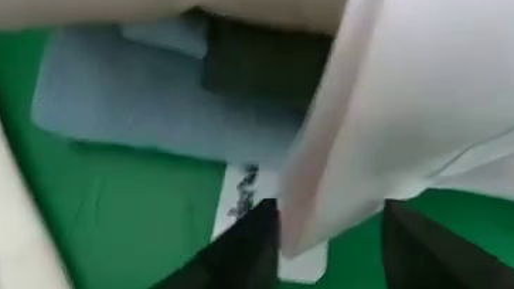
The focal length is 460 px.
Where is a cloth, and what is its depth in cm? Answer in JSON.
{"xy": [121, 94], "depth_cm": 13.3}
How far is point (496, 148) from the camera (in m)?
0.104
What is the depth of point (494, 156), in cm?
10.7
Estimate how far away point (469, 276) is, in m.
0.068
